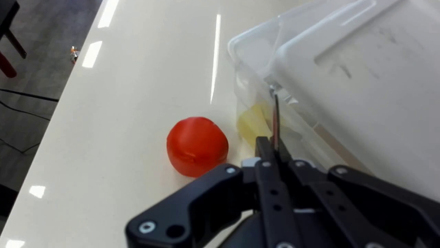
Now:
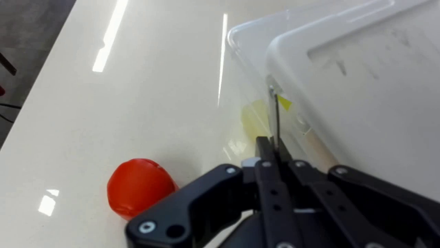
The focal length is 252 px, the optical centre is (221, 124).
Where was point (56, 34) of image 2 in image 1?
[50, 25]
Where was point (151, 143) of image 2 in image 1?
[195, 109]
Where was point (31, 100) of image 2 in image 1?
[78, 68]
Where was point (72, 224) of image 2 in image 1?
[131, 177]
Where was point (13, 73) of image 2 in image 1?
[24, 57]
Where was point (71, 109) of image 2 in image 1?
[117, 77]
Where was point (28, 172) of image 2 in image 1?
[83, 131]
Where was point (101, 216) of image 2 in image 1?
[156, 171]
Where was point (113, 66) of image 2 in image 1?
[152, 41]
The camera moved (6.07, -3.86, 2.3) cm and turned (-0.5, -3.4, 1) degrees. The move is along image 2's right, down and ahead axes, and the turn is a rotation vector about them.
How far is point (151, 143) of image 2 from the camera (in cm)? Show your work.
Same point in image 1: (195, 109)
Lens distortion: small
Without the rotation = (195, 109) rotated by (0.5, 3.4, -1) degrees = (210, 107)
Disparity in x = 210 - 151 = 59 px
Pixels from centre = 210 - 221 = -11 px
Depth = (focal length · move right - pixels from centre · move ahead) / disparity = (252 · 6.07 - (-11) · 2.3) / 59 = (1529.64 - (-25.3)) / 59 = 1554.94 / 59 = 26.4 cm
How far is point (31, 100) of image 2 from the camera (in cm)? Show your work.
Same point in image 1: (78, 68)
Lens distortion: small
Without the rotation = (78, 68) rotated by (0.5, 3.4, -1) degrees = (96, 70)
Disparity in x = 96 - 31 = 65 px
Pixels from centre = 96 - 221 = -125 px
Depth = (focal length · move right - pixels from centre · move ahead) / disparity = (252 · 6.07 - (-125) · 2.3) / 65 = (1529.64 - (-287.5)) / 65 = 1817.14 / 65 = 28.0 cm
